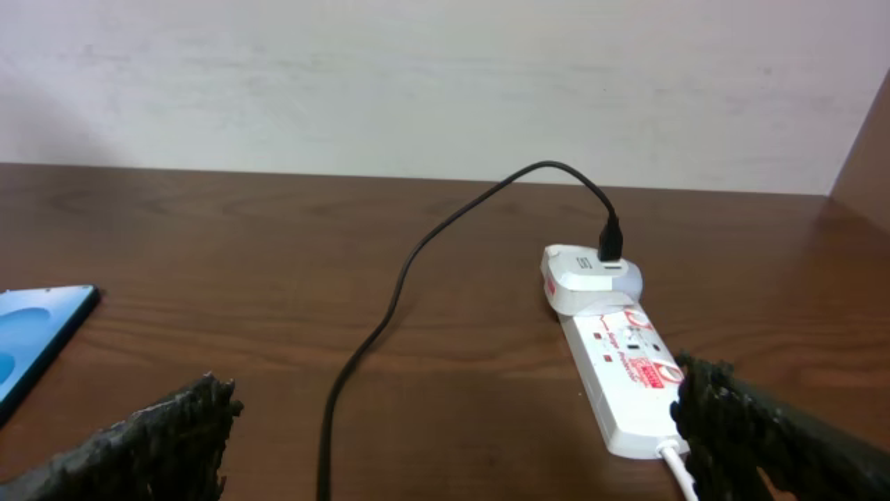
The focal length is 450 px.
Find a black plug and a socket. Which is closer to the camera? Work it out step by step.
Black plug: at (609, 251), depth ≈ 34.4 cm
Socket: at (620, 363), depth ≈ 30.2 cm
Depths: 30.2 < 34.4
Closer to the camera: socket
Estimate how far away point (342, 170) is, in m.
0.614
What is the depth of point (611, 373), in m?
0.295
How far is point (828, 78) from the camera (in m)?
0.555
